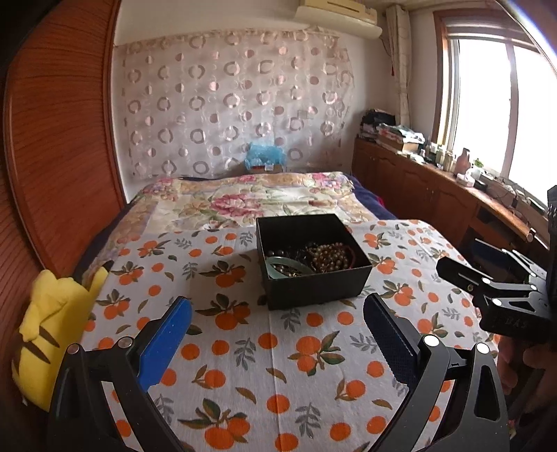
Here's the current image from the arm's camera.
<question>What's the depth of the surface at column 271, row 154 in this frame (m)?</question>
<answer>1.95 metres from the camera.</answer>
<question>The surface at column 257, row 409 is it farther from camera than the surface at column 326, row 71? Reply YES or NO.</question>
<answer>NO</answer>
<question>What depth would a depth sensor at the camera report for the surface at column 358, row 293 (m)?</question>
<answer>It's roughly 0.27 metres from the lens.</answer>
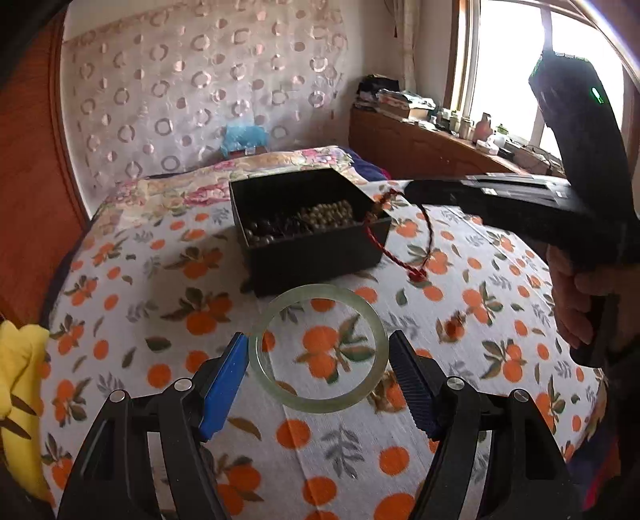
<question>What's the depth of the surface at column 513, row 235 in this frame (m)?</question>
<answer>0.33 metres from the camera.</answer>
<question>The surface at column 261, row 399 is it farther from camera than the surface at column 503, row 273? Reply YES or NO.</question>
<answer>NO</answer>
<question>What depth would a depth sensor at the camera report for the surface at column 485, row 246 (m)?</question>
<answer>It's roughly 0.29 metres from the lens.</answer>
